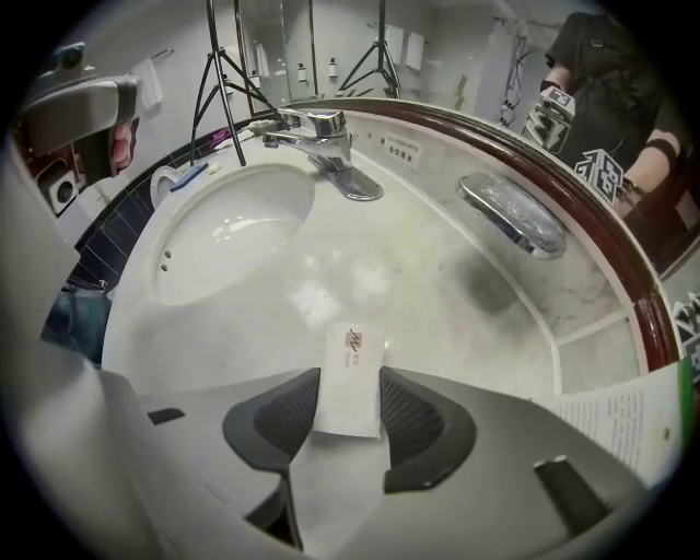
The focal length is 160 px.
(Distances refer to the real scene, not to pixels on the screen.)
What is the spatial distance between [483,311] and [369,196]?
0.22 meters

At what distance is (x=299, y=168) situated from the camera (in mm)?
316

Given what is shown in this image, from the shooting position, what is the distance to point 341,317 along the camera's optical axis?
141 millimetres

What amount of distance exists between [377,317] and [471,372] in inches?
3.81

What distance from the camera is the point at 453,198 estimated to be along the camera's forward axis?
19.6 centimetres

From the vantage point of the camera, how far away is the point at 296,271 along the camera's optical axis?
166 mm

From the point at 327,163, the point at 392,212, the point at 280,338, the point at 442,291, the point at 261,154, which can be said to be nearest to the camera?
the point at 280,338

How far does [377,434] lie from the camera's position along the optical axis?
0.08m

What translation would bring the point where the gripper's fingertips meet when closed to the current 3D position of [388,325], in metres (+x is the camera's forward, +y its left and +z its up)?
(0.031, -0.037, 0.016)

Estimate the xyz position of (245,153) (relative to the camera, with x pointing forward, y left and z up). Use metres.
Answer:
(0.441, 0.394, 0.471)

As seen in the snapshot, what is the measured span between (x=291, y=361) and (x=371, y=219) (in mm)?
190

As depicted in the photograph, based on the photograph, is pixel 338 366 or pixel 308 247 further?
pixel 308 247

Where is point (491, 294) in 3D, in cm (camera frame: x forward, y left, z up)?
(15.1, -15.3, -1.3)

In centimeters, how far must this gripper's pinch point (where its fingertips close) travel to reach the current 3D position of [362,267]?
9.5

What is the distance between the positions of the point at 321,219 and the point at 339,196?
6.6cm

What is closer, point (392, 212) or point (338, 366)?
point (338, 366)

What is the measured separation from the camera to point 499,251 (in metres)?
0.16

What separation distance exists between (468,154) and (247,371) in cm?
32.3

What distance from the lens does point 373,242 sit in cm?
19.0

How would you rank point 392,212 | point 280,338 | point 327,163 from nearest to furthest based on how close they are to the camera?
1. point 280,338
2. point 392,212
3. point 327,163

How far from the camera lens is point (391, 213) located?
22.0 centimetres

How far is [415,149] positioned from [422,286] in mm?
226

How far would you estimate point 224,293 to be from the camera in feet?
0.49

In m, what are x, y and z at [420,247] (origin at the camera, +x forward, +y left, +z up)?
(0.185, -0.080, 0.042)

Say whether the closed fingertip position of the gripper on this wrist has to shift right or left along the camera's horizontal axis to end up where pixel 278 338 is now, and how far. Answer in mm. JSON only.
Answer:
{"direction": "left", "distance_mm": 58}

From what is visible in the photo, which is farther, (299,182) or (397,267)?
(299,182)

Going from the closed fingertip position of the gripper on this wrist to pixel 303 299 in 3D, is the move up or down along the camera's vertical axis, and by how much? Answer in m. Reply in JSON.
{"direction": "up", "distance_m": 0.038}
